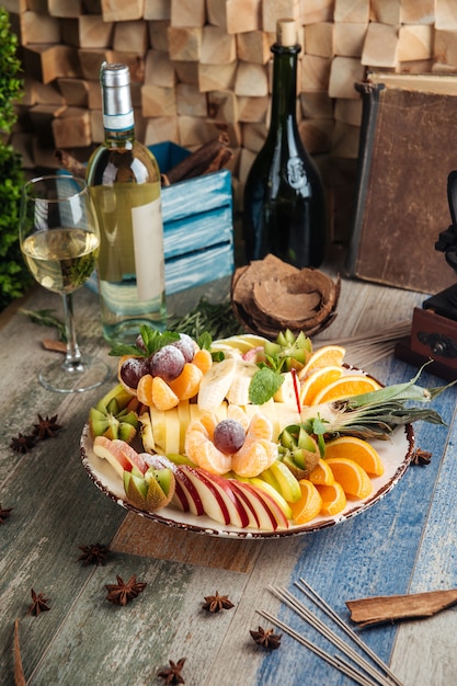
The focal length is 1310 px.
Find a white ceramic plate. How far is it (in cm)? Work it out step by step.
Location: (209, 526)
Edges: (101, 490), (400, 477)
Span in pixels = √((400 − 101)² + (490 − 477)²) = 299 px
Actual span ≈ 26.1 cm
Distance from the camera = focal length × actual span ÷ span in pixels = 1310 × 26.1 ÷ 299 = 114.4 cm
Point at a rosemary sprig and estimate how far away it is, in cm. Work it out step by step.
Location: (207, 320)
Edges: (168, 322), (237, 320)
Span in pixels = √((237 − 168)² + (322 − 320)²) = 69 px
Actual span ≈ 7.6 cm
Distance from the camera = focal length × actual span ÷ span in pixels = 1310 × 7.6 ÷ 69 = 144.3 cm
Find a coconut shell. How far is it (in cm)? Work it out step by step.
Location: (283, 298)
Edges: (231, 292), (336, 304)
Span in pixels = √((336 − 231)² + (304 − 292)²) = 106 px
Actual span ≈ 11.3 cm
Distance from the camera = focal length × actual span ÷ span in pixels = 1310 × 11.3 ÷ 106 = 139.7 cm
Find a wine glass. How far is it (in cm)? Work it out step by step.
Location: (63, 264)
Edges: (52, 176), (76, 391)
Span in pixels = √((76 − 52)² + (391 − 176)²) = 216 px
Actual span ≈ 21.4 cm
Distance from the camera = focal length × actual span ÷ span in pixels = 1310 × 21.4 ÷ 216 = 129.8 cm
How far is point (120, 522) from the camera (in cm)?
117.4
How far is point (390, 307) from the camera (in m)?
1.475
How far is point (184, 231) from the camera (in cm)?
148.0
